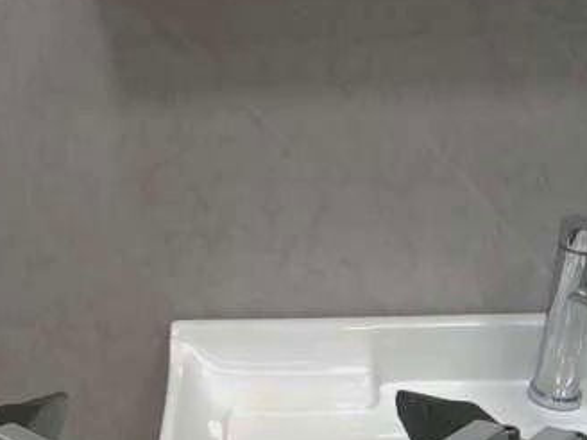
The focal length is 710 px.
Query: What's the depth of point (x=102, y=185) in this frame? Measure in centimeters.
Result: 72 centimeters
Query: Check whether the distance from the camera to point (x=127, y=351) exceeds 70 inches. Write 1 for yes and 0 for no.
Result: 0
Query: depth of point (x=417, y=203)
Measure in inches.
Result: 30 inches
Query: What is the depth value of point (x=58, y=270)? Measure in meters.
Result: 0.74 meters
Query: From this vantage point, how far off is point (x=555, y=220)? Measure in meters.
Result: 0.79 meters
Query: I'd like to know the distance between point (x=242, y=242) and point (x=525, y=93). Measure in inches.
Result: 13 inches
